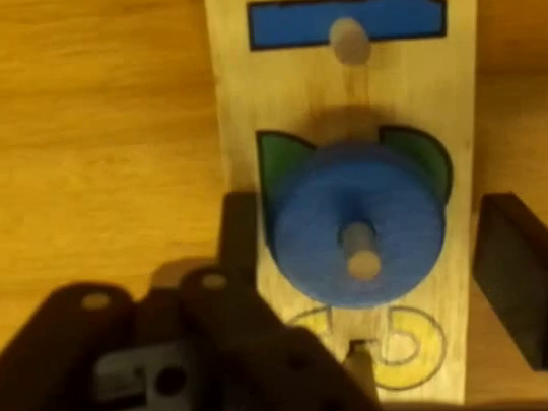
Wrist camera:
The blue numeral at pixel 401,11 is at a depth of 0.148 m.
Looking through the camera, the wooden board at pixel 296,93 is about 0.155 m away.
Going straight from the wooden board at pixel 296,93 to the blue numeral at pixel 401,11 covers 0.027 m.
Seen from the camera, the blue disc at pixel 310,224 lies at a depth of 0.155 m.
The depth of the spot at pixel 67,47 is 0.159 m.
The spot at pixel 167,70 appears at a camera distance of 0.162 m.
